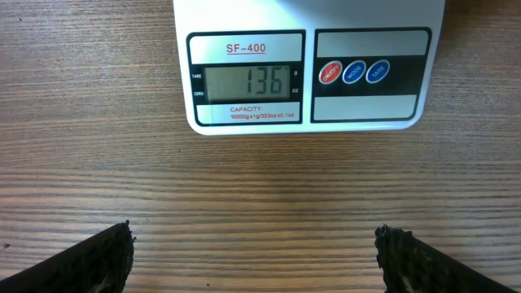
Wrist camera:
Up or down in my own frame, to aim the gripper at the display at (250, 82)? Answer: up
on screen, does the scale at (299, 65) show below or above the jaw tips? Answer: Above.
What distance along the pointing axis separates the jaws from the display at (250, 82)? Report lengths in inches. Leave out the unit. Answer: 3.5
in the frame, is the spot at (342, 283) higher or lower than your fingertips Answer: Lower.
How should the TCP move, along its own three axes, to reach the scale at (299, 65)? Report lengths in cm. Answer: right: 2.3, then up: 4.7, then forward: 9.1
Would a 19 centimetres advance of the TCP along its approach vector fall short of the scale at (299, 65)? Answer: No.
